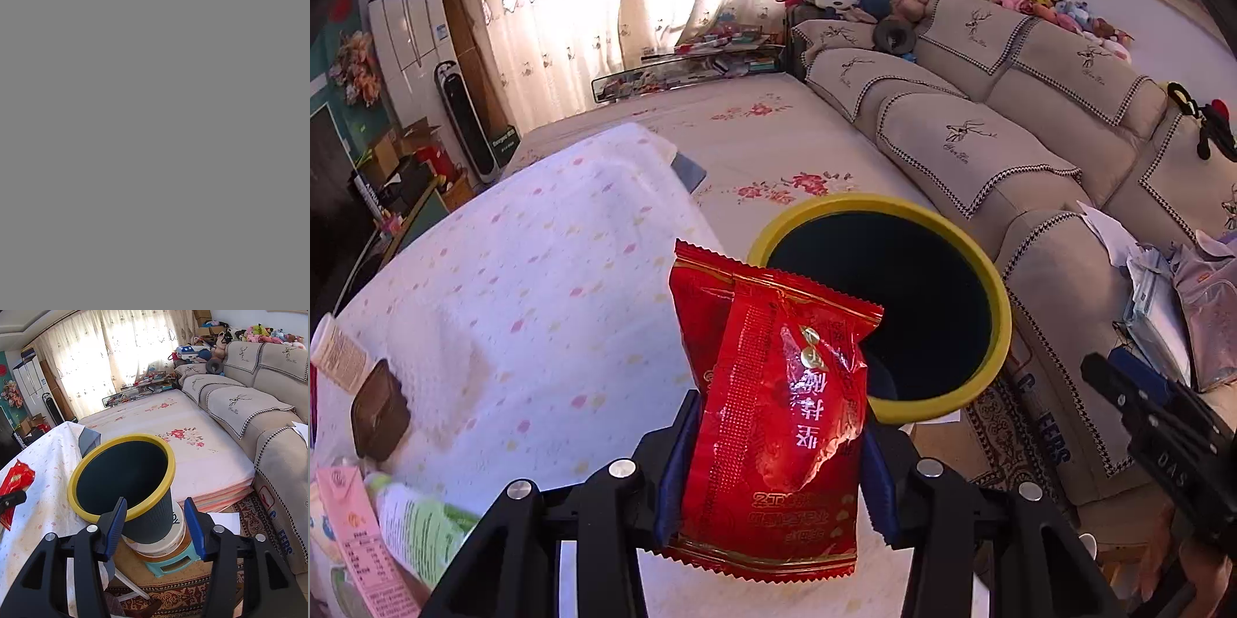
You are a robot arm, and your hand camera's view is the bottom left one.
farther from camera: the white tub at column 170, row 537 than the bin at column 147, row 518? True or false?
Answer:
true
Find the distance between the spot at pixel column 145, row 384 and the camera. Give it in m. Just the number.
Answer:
2.17
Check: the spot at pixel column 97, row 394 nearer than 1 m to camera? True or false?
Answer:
false
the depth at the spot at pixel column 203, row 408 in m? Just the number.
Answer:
1.35
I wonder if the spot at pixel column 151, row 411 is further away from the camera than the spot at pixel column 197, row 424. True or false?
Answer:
true
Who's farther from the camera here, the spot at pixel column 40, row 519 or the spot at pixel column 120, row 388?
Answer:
spot at pixel column 120, row 388
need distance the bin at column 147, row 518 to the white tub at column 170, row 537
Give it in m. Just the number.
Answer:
0.20
